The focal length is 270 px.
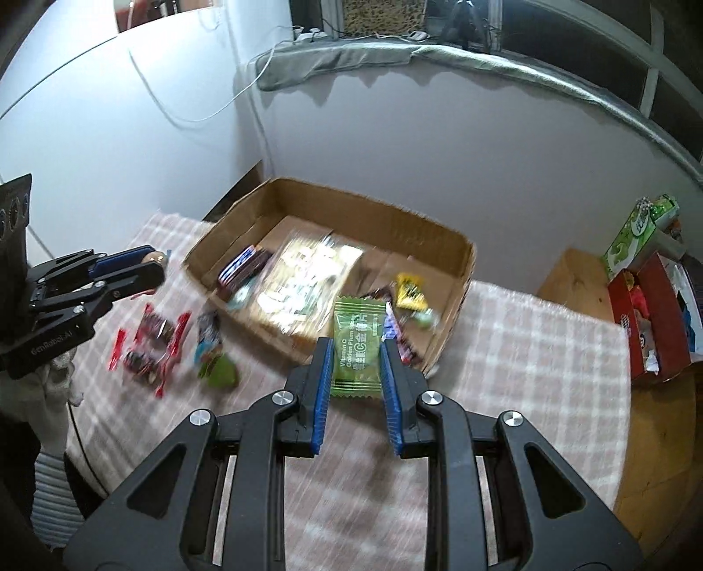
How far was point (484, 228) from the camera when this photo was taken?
0.686 metres

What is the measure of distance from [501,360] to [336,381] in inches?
7.21

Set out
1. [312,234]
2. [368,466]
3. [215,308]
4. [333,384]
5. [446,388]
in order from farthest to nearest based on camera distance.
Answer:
1. [312,234]
2. [215,308]
3. [446,388]
4. [368,466]
5. [333,384]

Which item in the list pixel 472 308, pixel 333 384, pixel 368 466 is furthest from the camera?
pixel 472 308

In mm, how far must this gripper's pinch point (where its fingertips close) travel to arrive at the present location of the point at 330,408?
115

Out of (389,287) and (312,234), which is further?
(312,234)

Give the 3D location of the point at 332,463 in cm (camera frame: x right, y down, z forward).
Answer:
(-1.6, 15.1, 18.3)

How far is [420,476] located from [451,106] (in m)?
0.626

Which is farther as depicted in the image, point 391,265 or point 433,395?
point 391,265

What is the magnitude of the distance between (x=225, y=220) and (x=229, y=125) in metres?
0.482

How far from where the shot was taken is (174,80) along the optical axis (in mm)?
363

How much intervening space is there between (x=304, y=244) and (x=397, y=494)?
0.811 feet

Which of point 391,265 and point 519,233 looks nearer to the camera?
point 391,265

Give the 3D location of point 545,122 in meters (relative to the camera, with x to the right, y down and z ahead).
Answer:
(0.413, -0.333, 0.399)

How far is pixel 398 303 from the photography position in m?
0.243

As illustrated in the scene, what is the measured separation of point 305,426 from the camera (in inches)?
2.74

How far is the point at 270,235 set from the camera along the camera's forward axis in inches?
13.40

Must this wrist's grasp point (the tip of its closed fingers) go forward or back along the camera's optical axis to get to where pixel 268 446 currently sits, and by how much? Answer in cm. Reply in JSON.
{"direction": "back", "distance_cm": 7.2}

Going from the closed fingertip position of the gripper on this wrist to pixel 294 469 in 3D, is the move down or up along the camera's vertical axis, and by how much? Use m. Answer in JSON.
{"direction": "down", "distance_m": 0.123}

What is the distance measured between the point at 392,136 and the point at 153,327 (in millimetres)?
609

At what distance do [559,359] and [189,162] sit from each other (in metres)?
0.749

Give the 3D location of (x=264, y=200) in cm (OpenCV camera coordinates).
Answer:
(-11.2, -9.8, 32.4)

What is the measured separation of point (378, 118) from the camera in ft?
1.816

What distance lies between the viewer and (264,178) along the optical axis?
0.821m

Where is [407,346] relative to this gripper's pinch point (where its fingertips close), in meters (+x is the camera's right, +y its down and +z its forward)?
(0.045, 0.022, 0.091)

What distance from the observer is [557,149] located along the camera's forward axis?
0.430 m

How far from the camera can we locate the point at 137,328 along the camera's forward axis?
269 mm
